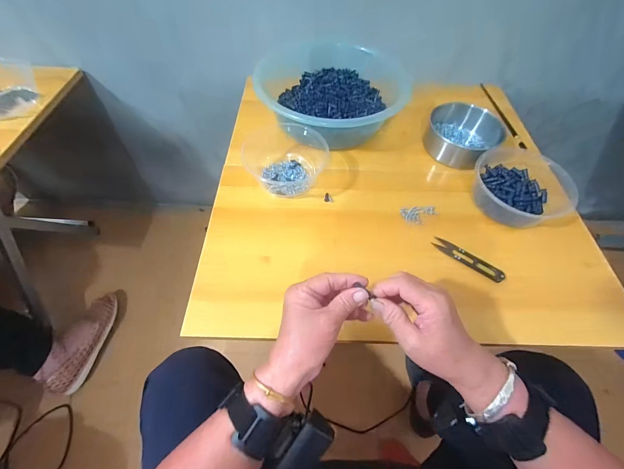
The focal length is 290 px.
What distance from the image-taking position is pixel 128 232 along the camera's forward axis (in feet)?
3.173

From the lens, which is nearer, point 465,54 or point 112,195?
point 465,54

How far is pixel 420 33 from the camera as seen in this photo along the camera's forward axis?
0.559m

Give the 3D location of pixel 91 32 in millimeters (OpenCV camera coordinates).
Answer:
(-445, -407, 584)

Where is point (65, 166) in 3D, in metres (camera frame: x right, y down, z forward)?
(-0.758, -0.208, 0.891)

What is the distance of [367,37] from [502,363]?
60.8cm

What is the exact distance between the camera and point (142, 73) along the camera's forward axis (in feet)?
2.137

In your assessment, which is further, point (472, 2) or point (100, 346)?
point (100, 346)

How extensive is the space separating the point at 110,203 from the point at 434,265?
3.270 ft

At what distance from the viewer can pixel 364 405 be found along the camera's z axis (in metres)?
0.693

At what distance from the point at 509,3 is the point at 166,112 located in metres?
0.759

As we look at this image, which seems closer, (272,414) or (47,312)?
(272,414)

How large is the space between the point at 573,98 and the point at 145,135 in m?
1.067

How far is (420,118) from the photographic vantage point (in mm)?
575

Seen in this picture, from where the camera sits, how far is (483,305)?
38.5cm

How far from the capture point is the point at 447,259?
0.413 meters

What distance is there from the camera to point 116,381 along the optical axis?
771mm

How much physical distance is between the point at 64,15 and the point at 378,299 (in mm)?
776

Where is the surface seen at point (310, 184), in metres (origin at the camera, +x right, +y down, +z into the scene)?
(-0.002, -0.082, 0.477)

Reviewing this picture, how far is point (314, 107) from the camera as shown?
541 millimetres

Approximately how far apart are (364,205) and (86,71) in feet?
2.268

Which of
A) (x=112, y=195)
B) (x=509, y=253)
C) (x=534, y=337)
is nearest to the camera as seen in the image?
(x=534, y=337)

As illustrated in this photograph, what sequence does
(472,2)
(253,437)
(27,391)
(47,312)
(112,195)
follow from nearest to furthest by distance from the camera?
(253,437) < (472,2) < (27,391) < (47,312) < (112,195)
